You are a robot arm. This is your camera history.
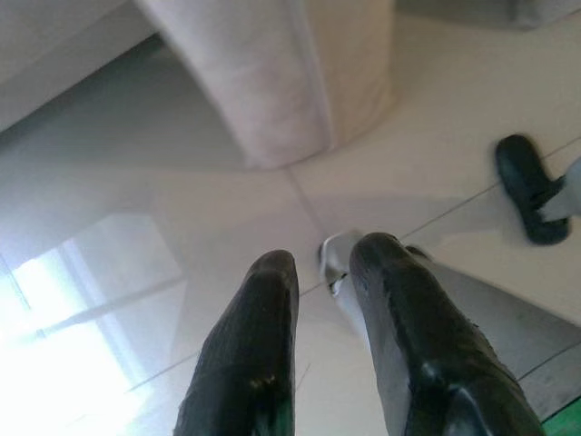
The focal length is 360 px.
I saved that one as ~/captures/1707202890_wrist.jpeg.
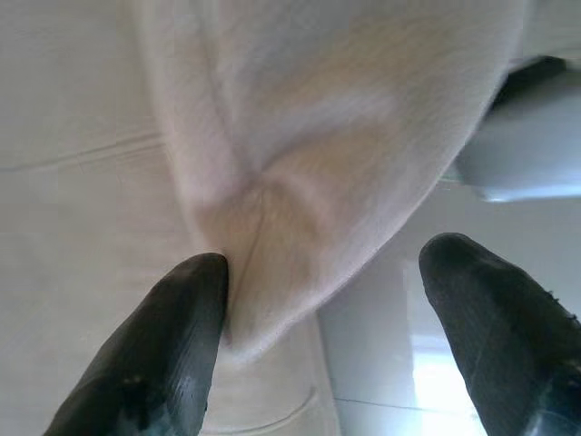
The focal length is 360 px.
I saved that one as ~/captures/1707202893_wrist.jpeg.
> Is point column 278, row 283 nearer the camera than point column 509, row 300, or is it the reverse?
point column 509, row 300
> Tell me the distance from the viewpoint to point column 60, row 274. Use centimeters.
29.3 cm
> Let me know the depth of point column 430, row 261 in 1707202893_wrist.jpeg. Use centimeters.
9.6 cm
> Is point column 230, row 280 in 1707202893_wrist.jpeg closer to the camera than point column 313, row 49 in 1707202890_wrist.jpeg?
yes
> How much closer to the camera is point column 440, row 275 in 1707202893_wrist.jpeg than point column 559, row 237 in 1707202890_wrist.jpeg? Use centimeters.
51.9 cm
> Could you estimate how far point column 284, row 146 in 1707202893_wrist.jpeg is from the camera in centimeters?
8.8 cm
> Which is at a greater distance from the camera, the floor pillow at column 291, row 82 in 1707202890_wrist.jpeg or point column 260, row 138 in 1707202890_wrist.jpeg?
point column 260, row 138 in 1707202890_wrist.jpeg
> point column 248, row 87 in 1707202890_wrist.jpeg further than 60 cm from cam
no
